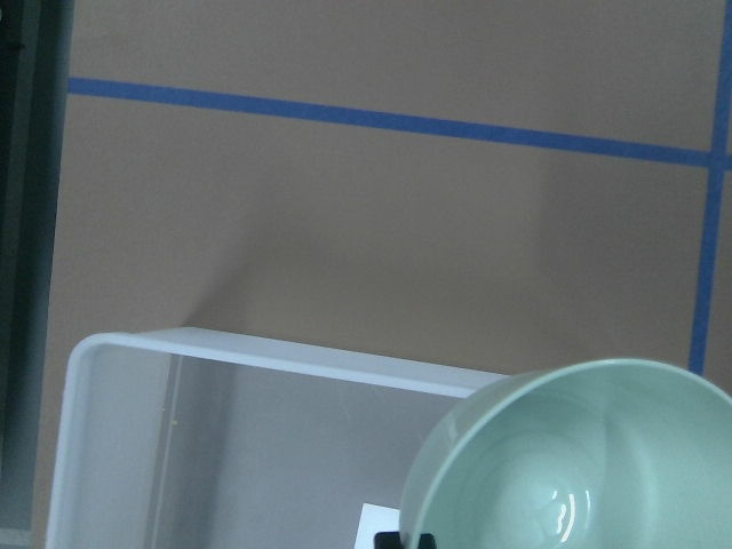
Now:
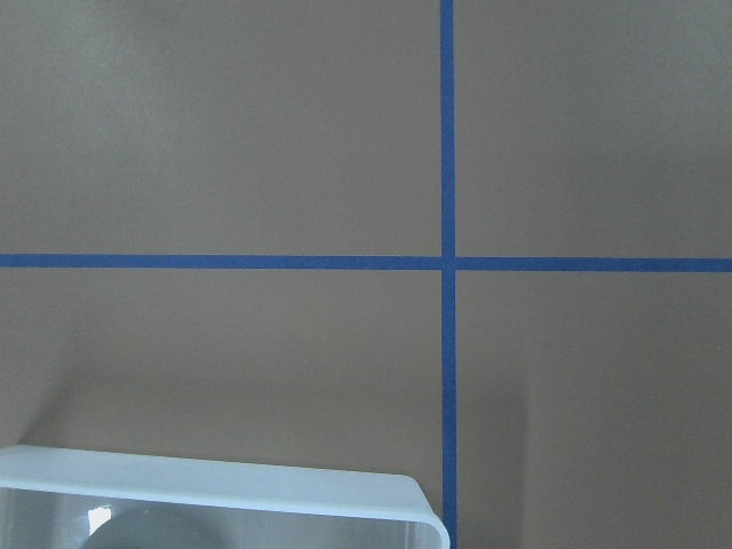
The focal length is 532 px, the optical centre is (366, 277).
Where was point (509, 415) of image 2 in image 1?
out of view
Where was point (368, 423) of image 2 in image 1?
[607, 336]
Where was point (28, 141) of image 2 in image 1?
out of view
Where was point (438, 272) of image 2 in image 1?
[705, 170]
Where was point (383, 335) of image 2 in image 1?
[635, 236]
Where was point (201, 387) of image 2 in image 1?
[416, 277]
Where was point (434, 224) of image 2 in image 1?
[706, 112]
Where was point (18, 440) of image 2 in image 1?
[183, 322]
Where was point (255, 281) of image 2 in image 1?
[491, 157]
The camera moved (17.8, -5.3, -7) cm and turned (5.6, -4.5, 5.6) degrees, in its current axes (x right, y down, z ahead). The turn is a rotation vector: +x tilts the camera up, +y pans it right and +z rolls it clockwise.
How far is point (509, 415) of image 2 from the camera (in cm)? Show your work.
Same point in image 1: out of view, so can't triangulate
Depth ≈ 37.9 cm
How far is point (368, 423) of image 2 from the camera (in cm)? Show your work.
Same point in image 1: (607, 336)
Lens distortion: small
With the camera's turn undone = (607, 336) rotated by (-5.6, 4.5, -5.6) degrees = (671, 365)
Disparity in x = 671 - 368 = 303 px
Pixels from centre = 671 - 366 = 305 px
Depth = (focal length * move right - pixels from centre * move ahead) / disparity = (532 * 17.8 - 305 * (-7)) / 303 = (9469.6 - (-2135)) / 303 = 11604.6 / 303 = 38.3 cm
